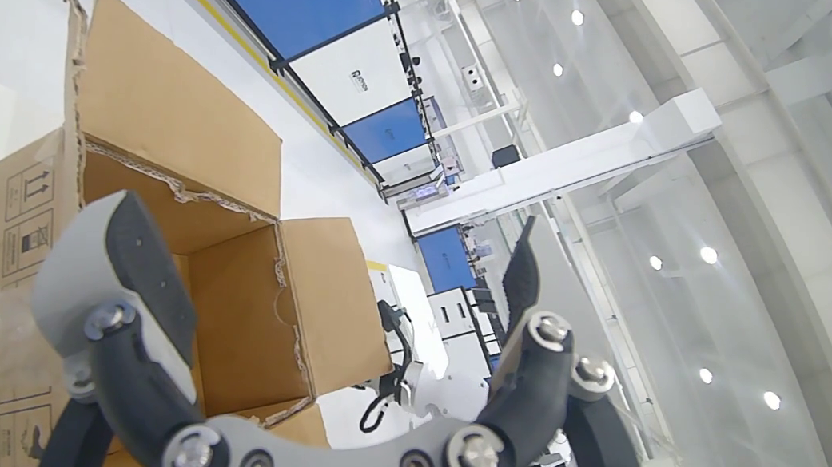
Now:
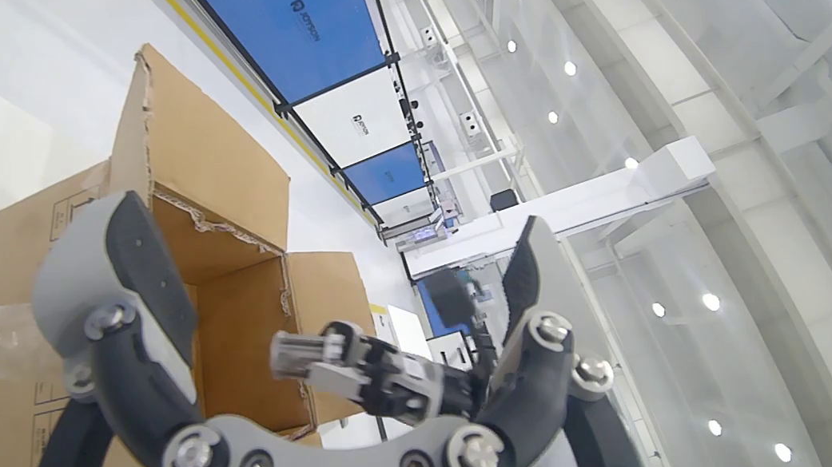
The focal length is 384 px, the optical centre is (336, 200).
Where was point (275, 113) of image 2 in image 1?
[270, 70]
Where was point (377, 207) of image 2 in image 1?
[378, 165]
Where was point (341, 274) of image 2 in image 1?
[338, 241]
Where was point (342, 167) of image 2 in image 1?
[341, 125]
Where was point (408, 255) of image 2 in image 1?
[409, 212]
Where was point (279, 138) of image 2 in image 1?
[274, 96]
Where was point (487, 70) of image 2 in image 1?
[491, 20]
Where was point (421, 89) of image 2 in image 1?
[422, 42]
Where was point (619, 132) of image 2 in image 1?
[625, 84]
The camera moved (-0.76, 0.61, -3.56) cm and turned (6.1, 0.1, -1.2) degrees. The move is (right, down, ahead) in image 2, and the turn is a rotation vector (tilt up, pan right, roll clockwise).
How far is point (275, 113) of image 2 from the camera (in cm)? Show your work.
In image 1: (270, 70)
Lens distortion: small
Corrected for the turn = (270, 70) rotated by (-6.1, -0.1, 1.2) degrees = (274, 113)
Shift in x = 274 − 275 = -1 px, too small to triangulate
Depth ≈ 324.0 cm
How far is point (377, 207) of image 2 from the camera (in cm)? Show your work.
In image 1: (378, 165)
Lens distortion: small
Corrected for the turn = (378, 165) rotated by (-6.1, -0.1, 1.2) degrees = (377, 207)
Shift in x = 377 − 377 = 0 px, too small to triangulate
Depth ≈ 530.3 cm
